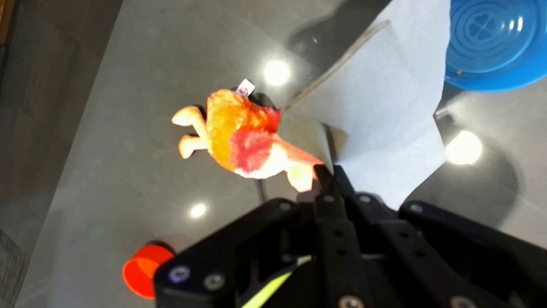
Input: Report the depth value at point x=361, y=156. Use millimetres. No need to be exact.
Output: 167
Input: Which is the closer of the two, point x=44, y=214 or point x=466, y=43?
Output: point x=466, y=43
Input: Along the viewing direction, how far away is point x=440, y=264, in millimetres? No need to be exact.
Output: 83
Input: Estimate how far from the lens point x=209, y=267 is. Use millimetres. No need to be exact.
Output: 88
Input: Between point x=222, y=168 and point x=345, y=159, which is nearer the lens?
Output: point x=345, y=159
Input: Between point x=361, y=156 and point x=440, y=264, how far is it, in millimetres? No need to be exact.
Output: 89
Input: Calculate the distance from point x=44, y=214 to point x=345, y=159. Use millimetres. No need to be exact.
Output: 2489
